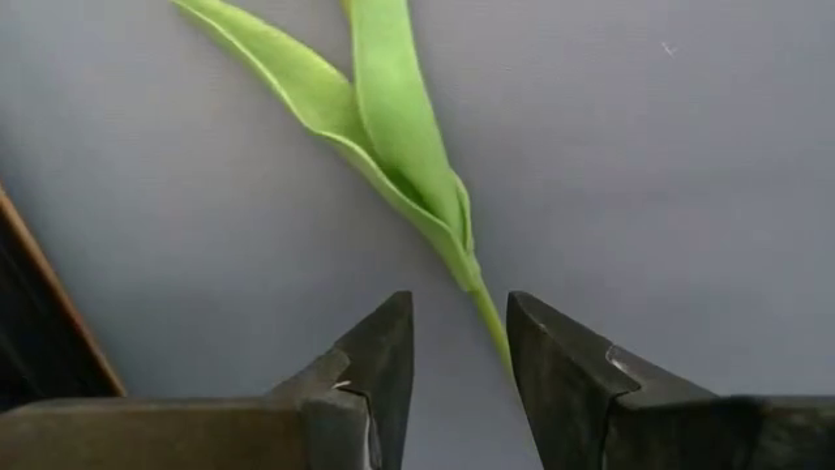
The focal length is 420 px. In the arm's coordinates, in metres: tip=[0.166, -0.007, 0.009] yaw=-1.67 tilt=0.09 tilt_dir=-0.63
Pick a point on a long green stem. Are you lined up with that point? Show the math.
Long green stem: pixel (493, 325)
Going straight down, the gripper lands at: (452, 284)
Error right in the picture ~ 0.014 m
Error up in the picture ~ -0.015 m
Picture right, in the arm's axes = (cos(yaw), sin(yaw)) = (cos(-1.67), sin(-1.67)) = (-0.099, -0.995)
Picture up, in the arm's axes = (-sin(yaw), cos(yaw)) = (0.995, -0.099)
Move = error right * picture right + error up * picture up = 0.014 * (-0.099, -0.995) + (-0.015) * (0.995, -0.099) = (-0.016, -0.012) m
New position = tip + move = (0.166, -0.007) + (-0.016, -0.012) = (0.150, -0.019) m
Distance to move = sqrt((-0.016)**2 + (-0.012)**2) = 0.02000 m
Lined up (within 0.02 m)? 0.02000 >= 0.02, so no
